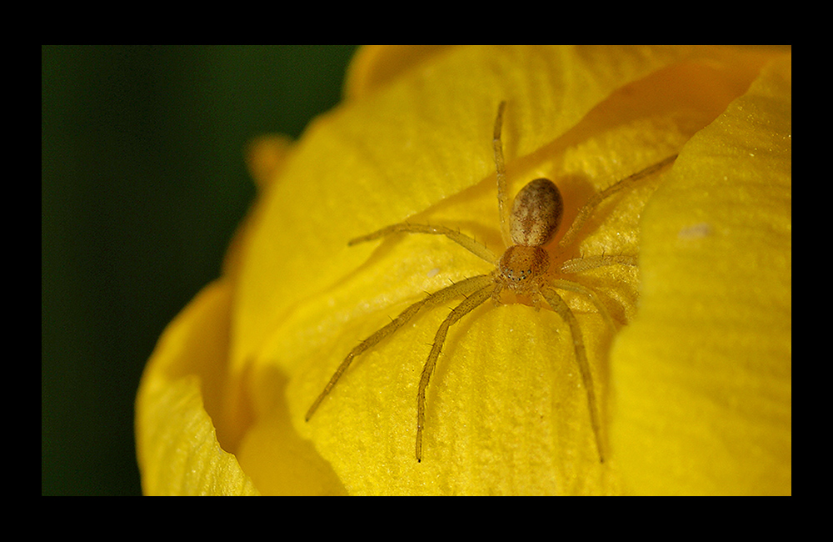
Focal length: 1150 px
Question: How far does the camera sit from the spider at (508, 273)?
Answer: 5.1 centimetres

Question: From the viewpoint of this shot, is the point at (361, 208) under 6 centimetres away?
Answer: yes

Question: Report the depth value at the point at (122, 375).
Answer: 5.9 centimetres

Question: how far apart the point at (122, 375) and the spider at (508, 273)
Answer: 2.1 centimetres

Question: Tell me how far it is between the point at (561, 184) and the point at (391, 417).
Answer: 1.2 centimetres

